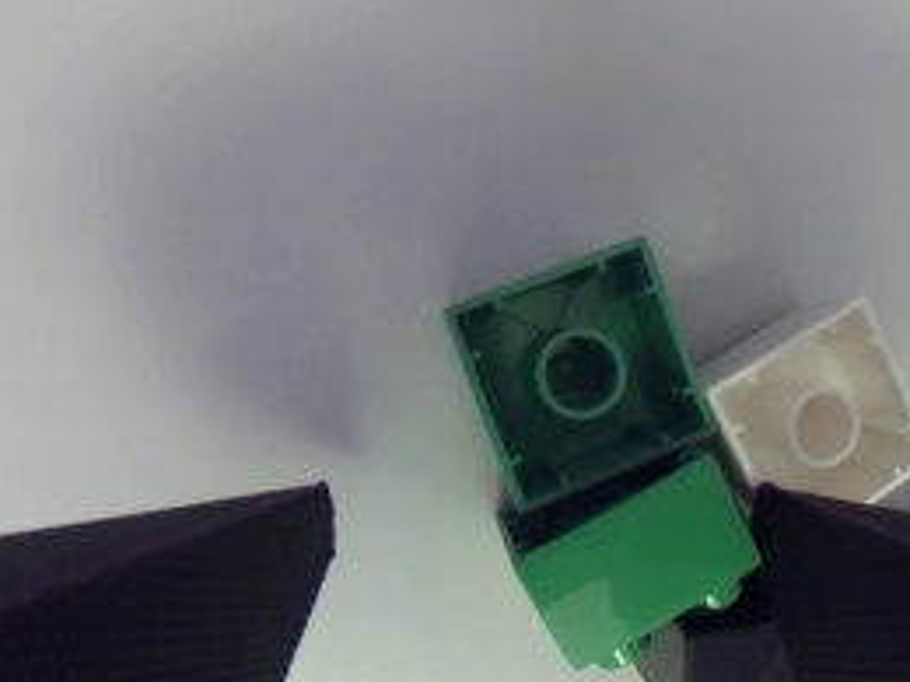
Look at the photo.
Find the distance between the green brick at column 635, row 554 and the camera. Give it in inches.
about 4in
